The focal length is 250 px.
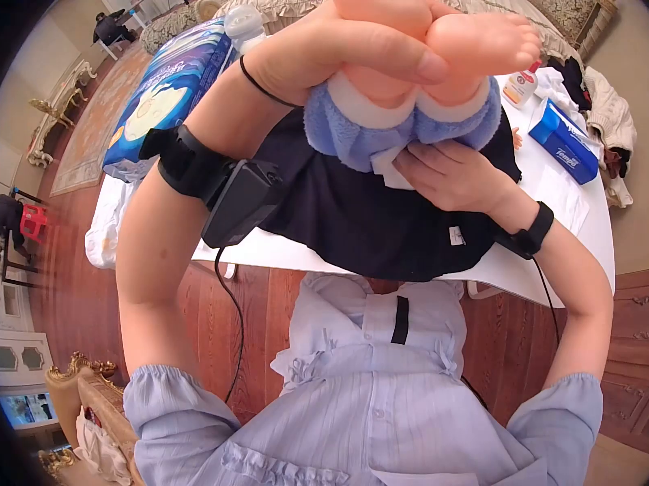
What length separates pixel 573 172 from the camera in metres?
0.28

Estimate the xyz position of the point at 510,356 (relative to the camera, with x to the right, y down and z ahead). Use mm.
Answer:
(914, 578, 882)

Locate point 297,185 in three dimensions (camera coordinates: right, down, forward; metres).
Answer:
(-0.039, -0.080, 0.342)

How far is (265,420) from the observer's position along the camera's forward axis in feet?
0.58

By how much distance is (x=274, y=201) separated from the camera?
0.15 metres

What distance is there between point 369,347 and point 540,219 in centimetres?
29.6

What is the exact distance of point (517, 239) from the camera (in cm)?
22.4

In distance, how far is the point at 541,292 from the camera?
275 mm

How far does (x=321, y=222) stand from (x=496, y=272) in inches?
10.17

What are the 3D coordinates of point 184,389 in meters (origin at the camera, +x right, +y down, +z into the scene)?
(-0.108, 0.108, 0.140)

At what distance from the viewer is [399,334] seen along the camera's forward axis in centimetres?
38.4

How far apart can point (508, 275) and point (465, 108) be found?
0.28 metres

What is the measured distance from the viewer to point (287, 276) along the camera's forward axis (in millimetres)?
1098

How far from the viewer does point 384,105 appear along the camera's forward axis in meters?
0.11

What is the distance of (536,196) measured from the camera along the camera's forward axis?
0.960 feet

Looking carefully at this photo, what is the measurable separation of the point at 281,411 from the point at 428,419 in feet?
0.50
